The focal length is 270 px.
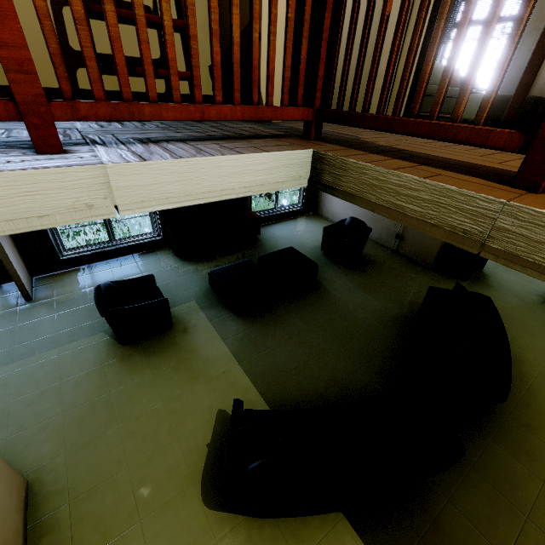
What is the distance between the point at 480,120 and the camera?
1.05m

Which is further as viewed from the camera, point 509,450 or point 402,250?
point 402,250

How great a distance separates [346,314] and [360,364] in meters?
1.08

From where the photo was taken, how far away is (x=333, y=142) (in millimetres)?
1720

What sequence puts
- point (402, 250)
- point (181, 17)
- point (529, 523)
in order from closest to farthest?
point (181, 17) → point (529, 523) → point (402, 250)

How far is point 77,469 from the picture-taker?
2.73 m

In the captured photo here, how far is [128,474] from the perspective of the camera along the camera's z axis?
2717mm

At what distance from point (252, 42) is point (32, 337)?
491cm

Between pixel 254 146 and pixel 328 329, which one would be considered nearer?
pixel 254 146

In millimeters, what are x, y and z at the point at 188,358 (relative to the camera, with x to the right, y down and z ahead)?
(-1206, 1230, 3918)

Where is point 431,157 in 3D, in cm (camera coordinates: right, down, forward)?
(85, -62, 147)

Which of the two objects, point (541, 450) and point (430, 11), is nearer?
point (430, 11)

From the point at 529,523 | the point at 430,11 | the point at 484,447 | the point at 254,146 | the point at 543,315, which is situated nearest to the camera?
the point at 254,146

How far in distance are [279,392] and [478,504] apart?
2.22m

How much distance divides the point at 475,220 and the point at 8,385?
5003 mm

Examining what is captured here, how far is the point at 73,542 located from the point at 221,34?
4688mm

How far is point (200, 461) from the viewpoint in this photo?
2850 millimetres

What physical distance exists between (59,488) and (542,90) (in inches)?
456

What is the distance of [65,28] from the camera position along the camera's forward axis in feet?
6.94

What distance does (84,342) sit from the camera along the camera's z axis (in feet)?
13.3

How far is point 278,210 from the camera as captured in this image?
8000mm

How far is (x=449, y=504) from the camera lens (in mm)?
2652

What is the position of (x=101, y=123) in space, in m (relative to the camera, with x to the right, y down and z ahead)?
(-1.20, -1.05, 1.91)
